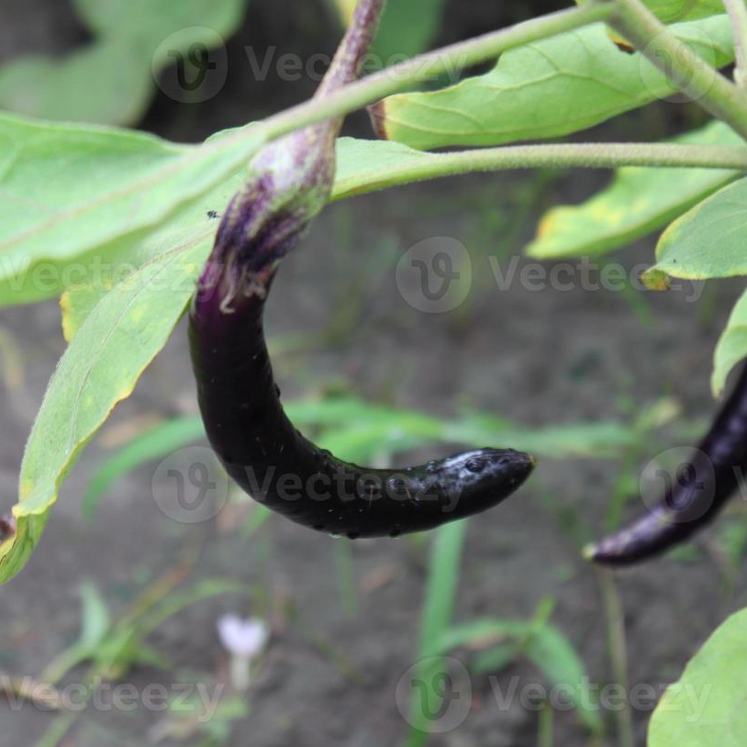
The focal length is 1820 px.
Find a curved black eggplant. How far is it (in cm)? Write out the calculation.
Position in the image: (313, 466)
Edges: (195, 372), (462, 518)
Size in pixels = √((462 − 195)² + (518 − 372)²) = 304 px
Physical size ≈ 10.1 cm
Distance from the camera = focal length × physical size / size in pixels = 1820 × 10.1 / 304 = 60.5 cm
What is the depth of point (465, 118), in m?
0.653
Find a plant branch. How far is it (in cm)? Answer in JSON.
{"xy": [563, 159], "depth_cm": 56.6}
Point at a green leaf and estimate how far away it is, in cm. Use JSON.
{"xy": [561, 83], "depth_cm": 64.7}
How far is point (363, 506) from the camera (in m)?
0.622
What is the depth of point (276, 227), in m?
0.523
